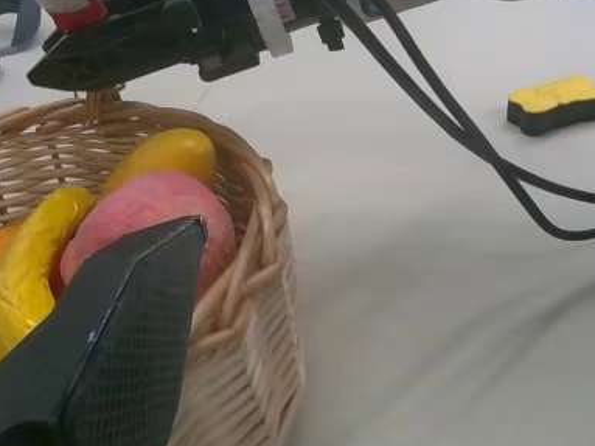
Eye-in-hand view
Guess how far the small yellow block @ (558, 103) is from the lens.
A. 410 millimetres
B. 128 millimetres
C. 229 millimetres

A. 410 millimetres

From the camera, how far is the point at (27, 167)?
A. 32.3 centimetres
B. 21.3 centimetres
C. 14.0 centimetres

A. 32.3 centimetres

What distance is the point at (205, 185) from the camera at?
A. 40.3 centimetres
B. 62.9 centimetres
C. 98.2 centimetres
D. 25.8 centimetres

D. 25.8 centimetres

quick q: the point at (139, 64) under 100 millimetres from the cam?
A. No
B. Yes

A. No

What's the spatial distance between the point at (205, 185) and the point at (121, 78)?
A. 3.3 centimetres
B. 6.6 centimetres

B. 6.6 centimetres

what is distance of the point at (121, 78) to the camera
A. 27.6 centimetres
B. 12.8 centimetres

A. 27.6 centimetres

